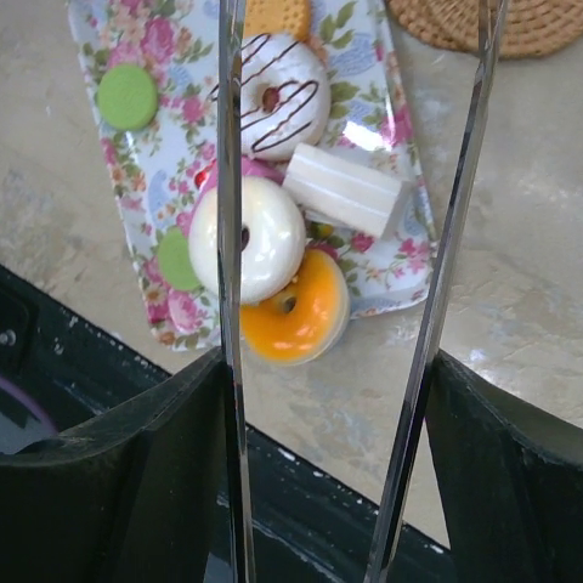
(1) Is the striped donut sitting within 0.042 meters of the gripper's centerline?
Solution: Yes
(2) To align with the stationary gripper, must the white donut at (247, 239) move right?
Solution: Yes
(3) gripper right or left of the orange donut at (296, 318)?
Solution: right
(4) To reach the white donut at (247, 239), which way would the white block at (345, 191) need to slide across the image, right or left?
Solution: left
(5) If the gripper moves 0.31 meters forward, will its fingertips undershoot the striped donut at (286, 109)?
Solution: No
